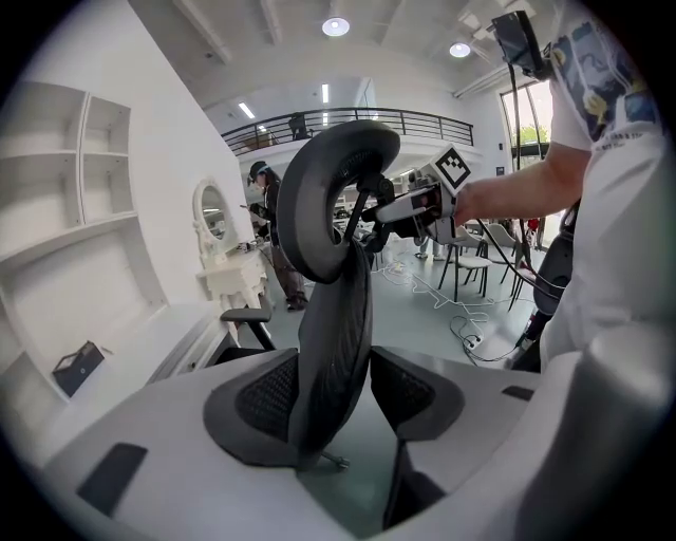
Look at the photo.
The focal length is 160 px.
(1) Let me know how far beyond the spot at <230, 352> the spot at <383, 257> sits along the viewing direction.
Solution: 2.40 meters
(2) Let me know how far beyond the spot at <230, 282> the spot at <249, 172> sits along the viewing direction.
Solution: 0.19 meters
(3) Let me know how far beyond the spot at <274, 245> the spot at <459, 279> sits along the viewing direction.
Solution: 0.40 meters
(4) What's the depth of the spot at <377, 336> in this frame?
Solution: 1.29 meters
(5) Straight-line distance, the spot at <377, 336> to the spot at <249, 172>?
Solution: 1.96 meters
